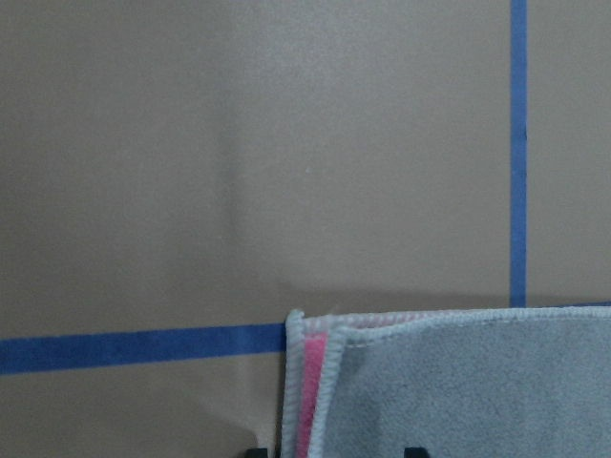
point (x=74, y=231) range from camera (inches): 5.2
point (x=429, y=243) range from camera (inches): 7.1
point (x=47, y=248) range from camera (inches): 5.1
